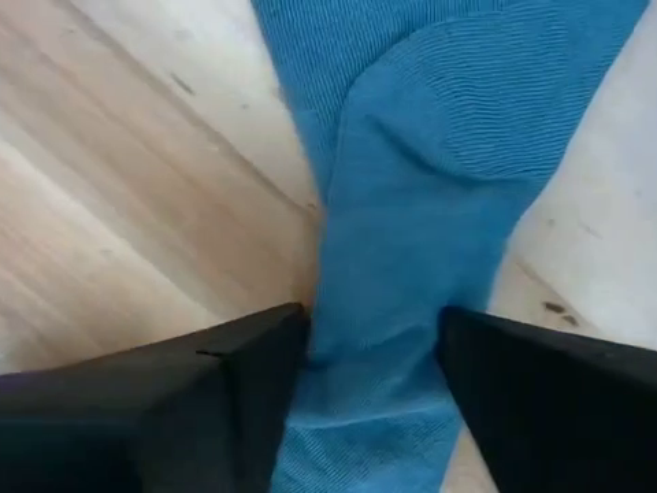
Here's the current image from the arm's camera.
Which is the far one, point (652, 76) or point (252, 373)? point (652, 76)
How far from the camera would you say the fabric at (377, 397) is? 10.2 centimetres
Let me know the depth of point (149, 82). 9.1 centimetres
Point (408, 247) from the fabric at (377, 397), distance? 3.6 centimetres
How far away from the viewer does point (182, 65) sit? 9.1 centimetres
Depth of point (315, 221) from the viewer? 9.8 centimetres
Looking at this photo, what's the depth of point (408, 247)? 9.7 centimetres
Depth reading at point (441, 463)? 11.0 centimetres
